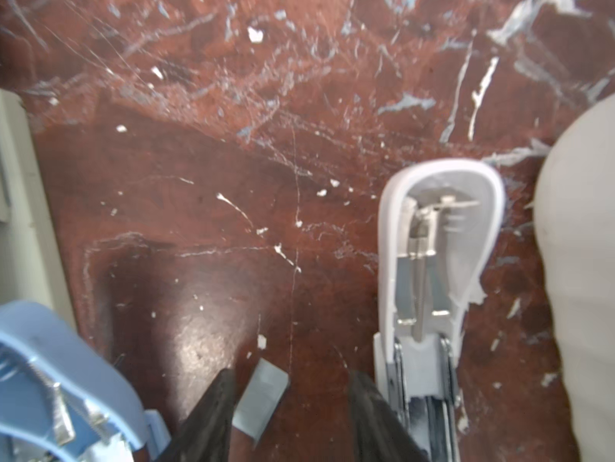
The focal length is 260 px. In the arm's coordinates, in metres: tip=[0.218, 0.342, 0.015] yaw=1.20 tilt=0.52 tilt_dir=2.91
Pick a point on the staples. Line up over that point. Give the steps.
Staples: pixel (261, 400)
Going straight down, the gripper lands at: (286, 373)
Error right in the image ≈ -0.010 m
Error up in the image ≈ -0.010 m
Image right, in the arm's axes = (cos(yaw), sin(yaw)) = (cos(1.20), sin(1.20)) = (0.362, 0.932)
Image up, in the arm's axes = (-sin(yaw), cos(yaw)) = (-0.932, 0.362)
Move = error right × image right + error up × image up = -0.010 × (0.362, 0.932) + (-0.010) × (-0.932, 0.362) = (0.006, -0.013) m
Goal = tip + move = (0.218, 0.342) + (0.006, -0.013) = (0.224, 0.329) m
Length of the move = √(0.006² + (-0.013)²) = 0.014 m
Lined up before moving (within 0.02 m)? 0.014 < 0.02, so yes
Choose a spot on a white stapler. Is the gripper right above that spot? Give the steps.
White stapler: pixel (440, 240)
Going straight down, the gripper lands at: (286, 373)
Error right in the image ≈ 0.048 m
Error up in the image ≈ 0.047 m
Image right, in the arm's axes = (cos(yaw), sin(yaw)) = (cos(1.20), sin(1.20)) = (0.362, 0.932)
Image up, in the arm's axes = (-sin(yaw), cos(yaw)) = (-0.932, 0.362)
Move = error right × image right + error up × image up = 0.048 × (0.362, 0.932) + 0.047 × (-0.932, 0.362) = (-0.026, 0.062) m
Goal = tip + move = (0.218, 0.342) + (-0.026, 0.062) = (0.192, 0.404) m
Length of the move = √((-0.026)² + 0.062²) = 0.067 m
Lined up (within 0.02 m)? 0.067 ≥ 0.02, so no
